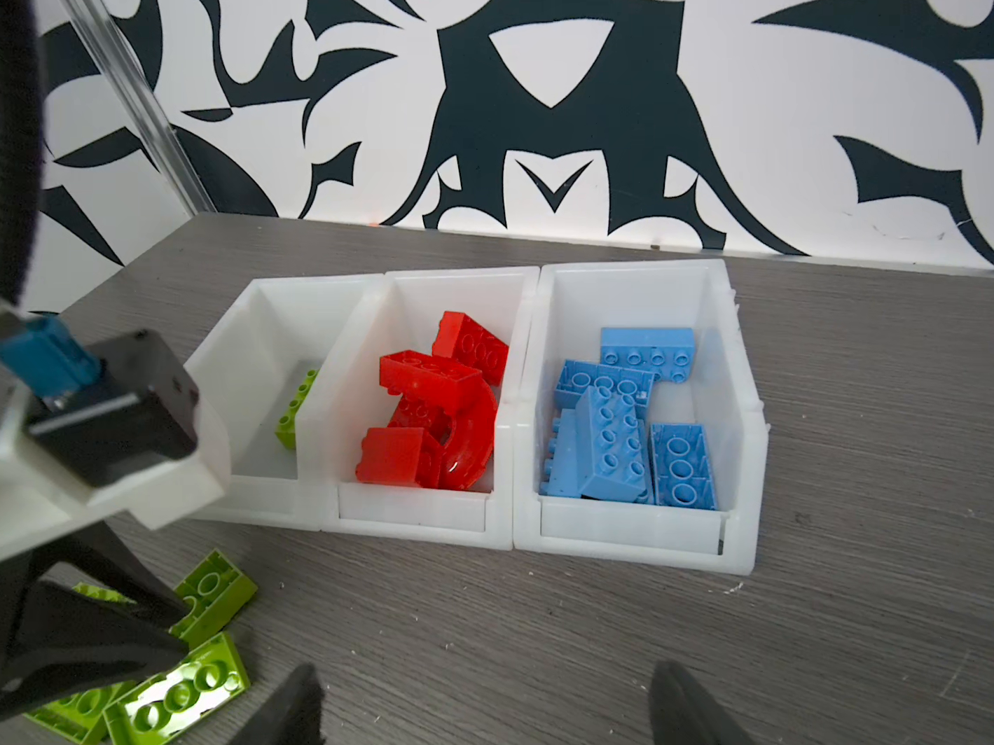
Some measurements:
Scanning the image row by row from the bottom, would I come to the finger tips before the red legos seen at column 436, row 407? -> yep
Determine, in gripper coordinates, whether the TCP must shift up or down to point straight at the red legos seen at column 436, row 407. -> down
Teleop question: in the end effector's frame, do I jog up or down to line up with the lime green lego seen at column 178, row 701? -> down
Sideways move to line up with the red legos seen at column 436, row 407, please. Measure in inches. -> 1.3 in left
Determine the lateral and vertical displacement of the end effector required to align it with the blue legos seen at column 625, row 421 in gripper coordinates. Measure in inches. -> 3.2 in right; 1.6 in down
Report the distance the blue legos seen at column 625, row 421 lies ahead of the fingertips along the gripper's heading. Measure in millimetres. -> 182 mm
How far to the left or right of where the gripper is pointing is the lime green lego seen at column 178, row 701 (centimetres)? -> 16.4 cm left
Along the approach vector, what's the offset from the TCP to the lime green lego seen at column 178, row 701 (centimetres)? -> 9.9 cm
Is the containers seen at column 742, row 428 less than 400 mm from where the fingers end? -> yep
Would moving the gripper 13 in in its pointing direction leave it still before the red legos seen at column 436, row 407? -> nope
